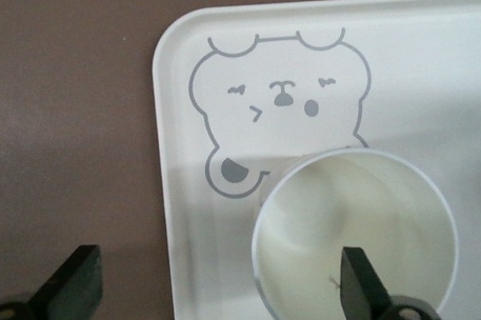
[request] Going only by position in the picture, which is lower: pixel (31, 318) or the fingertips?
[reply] In the picture, pixel (31, 318) appears lower than the fingertips.
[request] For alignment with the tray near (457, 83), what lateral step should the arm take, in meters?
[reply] Probably 0.134 meters right.
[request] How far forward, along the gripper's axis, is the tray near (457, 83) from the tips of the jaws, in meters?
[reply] About 0.082 meters along the axis.
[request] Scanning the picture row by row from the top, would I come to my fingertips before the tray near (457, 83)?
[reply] No.
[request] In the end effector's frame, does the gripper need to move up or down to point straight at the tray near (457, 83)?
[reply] It's up in the gripper's frame.
